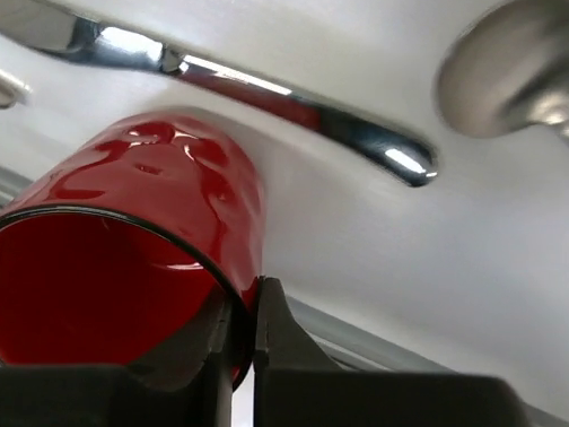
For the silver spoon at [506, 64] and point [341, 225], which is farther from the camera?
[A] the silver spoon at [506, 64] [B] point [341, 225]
B

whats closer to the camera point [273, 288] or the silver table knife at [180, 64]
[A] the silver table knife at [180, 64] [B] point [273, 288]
B

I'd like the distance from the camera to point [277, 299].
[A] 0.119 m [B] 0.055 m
A

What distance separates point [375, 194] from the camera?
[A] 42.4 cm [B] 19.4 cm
B

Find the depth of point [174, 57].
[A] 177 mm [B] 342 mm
A

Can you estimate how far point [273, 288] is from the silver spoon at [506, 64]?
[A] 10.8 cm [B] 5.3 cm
A

